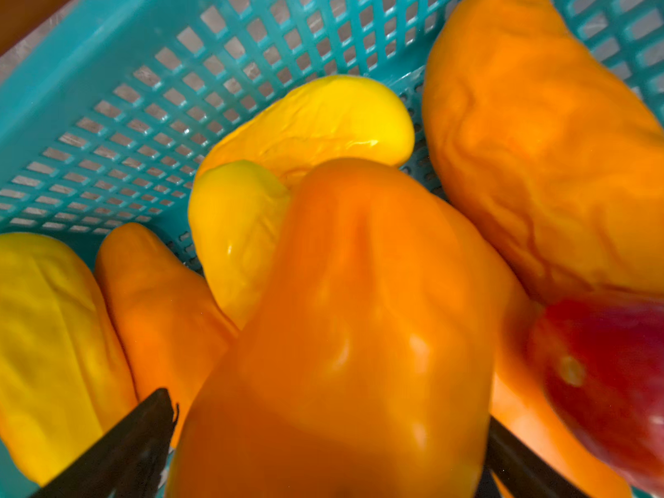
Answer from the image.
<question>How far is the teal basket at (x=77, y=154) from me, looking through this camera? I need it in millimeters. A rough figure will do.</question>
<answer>about 121 mm</answer>
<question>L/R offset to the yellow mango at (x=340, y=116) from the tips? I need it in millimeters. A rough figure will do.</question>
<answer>14 mm to the right</answer>
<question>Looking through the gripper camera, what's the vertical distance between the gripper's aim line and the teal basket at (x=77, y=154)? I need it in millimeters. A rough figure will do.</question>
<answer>66 mm up</answer>
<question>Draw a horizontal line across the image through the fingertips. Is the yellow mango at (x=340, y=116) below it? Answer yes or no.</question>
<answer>no</answer>
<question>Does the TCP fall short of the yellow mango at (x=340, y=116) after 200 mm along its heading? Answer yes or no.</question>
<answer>no</answer>
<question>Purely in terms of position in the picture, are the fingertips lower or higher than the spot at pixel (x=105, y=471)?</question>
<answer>higher</answer>
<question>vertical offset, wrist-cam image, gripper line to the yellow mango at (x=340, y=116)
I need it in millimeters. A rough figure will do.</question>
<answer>79 mm up</answer>
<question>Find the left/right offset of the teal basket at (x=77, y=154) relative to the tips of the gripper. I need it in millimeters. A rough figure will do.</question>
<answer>101 mm to the left</answer>
